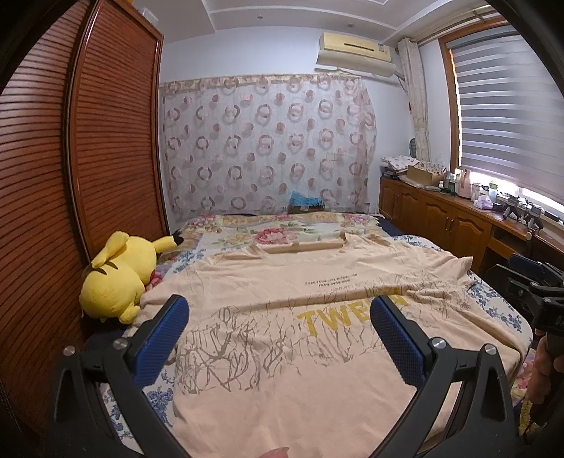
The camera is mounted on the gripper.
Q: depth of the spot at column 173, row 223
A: The camera is 2.22 m from the spot at column 173, row 223.
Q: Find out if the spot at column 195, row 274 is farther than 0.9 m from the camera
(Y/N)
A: N.
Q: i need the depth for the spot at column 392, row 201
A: Looks like 2.06 m.
